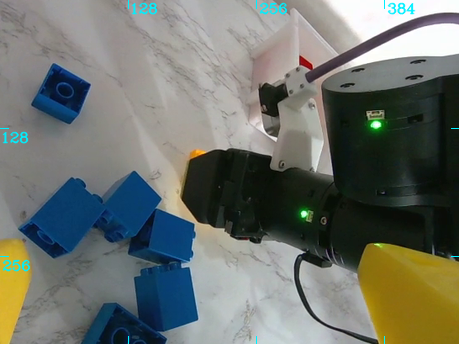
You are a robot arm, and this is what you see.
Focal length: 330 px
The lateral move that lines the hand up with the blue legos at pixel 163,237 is twenty-three millimetres to the left.
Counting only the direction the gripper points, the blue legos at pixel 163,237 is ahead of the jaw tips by one hundred fifteen millimetres.
